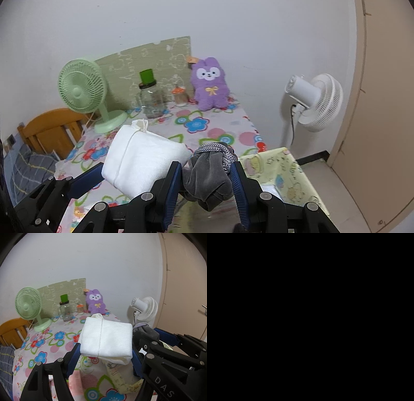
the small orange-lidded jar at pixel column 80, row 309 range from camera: 0.60 metres
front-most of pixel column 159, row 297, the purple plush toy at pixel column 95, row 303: the purple plush toy at pixel column 95, row 303
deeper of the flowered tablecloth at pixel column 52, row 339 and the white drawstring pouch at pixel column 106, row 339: the flowered tablecloth
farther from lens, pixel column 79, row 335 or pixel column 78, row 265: pixel column 78, row 265
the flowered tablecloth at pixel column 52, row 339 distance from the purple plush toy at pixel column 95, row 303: 0.39 metres
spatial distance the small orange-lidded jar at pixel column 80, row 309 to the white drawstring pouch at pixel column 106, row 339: 0.54 metres
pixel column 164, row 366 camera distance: 0.04 metres
